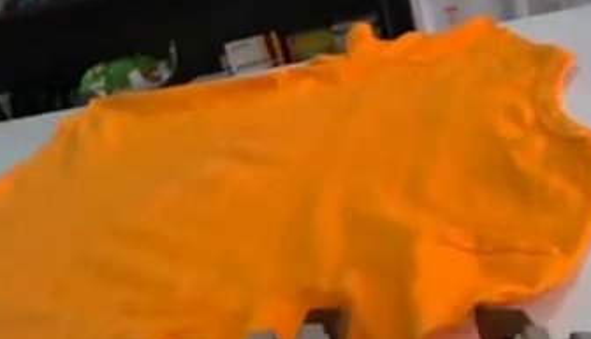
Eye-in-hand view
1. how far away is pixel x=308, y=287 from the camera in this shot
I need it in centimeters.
29.9 centimeters
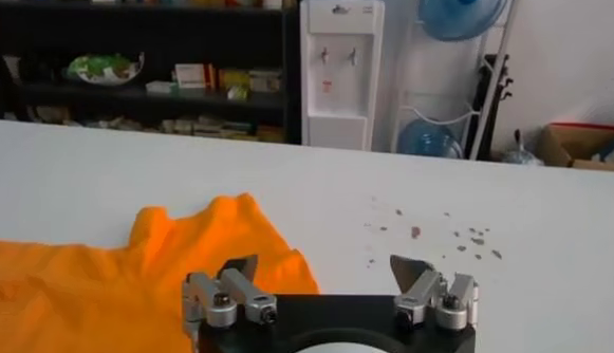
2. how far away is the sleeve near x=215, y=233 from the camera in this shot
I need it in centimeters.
32.4 centimeters
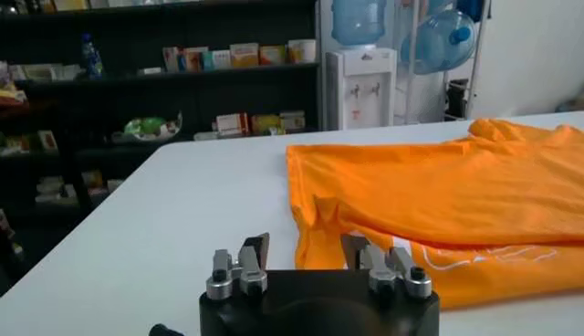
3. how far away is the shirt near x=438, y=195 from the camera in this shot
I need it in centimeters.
36.0 centimeters
